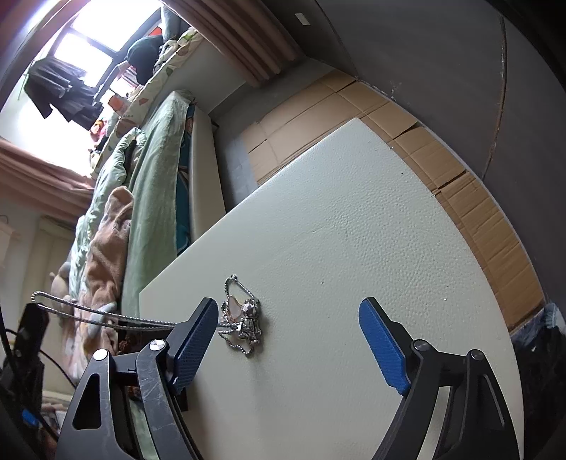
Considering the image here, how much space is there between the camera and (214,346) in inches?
7.95

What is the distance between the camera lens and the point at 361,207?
158 mm

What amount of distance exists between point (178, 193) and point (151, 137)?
0.410 m

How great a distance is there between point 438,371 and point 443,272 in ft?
0.259

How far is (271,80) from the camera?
1208 millimetres

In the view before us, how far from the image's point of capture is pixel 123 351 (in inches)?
8.45

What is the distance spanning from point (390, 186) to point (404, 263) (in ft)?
0.194

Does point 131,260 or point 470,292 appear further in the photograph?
point 131,260

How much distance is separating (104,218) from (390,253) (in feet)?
2.379

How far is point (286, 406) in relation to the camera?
14.2 centimetres

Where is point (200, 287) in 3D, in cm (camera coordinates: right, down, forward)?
(-10.1, 5.1, 23.9)

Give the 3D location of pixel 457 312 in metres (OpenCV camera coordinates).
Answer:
(0.105, 0.043, 0.099)

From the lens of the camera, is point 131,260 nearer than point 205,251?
No

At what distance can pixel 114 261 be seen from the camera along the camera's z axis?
41.3 centimetres

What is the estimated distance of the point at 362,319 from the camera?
0.108 meters

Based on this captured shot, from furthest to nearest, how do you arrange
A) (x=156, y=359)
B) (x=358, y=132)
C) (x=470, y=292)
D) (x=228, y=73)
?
1. (x=228, y=73)
2. (x=358, y=132)
3. (x=470, y=292)
4. (x=156, y=359)

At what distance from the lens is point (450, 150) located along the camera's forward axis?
50.4 centimetres

